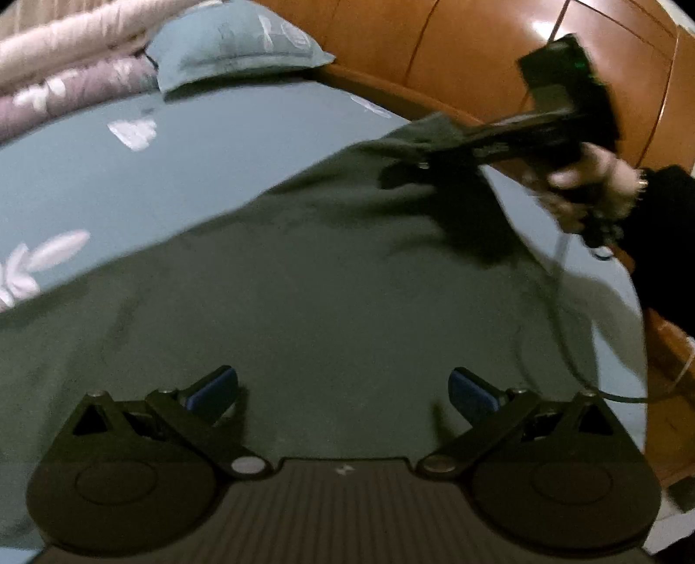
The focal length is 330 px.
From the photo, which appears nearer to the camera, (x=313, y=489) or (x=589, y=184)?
(x=313, y=489)

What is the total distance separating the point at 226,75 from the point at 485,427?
73.1 cm

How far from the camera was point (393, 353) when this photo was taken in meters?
0.202

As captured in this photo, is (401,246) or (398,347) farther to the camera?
(401,246)

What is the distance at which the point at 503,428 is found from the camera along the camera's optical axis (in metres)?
0.073

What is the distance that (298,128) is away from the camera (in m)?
0.455

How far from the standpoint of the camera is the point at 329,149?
0.418 meters

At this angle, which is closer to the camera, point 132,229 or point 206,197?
point 132,229

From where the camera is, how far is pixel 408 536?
0.041 m

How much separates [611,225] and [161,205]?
0.398m

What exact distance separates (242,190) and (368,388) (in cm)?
22.6

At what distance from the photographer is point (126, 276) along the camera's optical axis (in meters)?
0.193

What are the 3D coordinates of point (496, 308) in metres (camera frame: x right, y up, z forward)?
(0.126, -0.022, 0.256)

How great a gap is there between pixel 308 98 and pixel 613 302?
657mm

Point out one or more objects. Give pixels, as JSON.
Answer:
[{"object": "black cable", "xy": [616, 397]}]

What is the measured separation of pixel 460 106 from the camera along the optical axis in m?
0.577

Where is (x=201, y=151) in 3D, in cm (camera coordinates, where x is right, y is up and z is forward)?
(-17.6, 16.0, 34.5)

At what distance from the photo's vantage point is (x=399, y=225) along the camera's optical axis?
0.292m
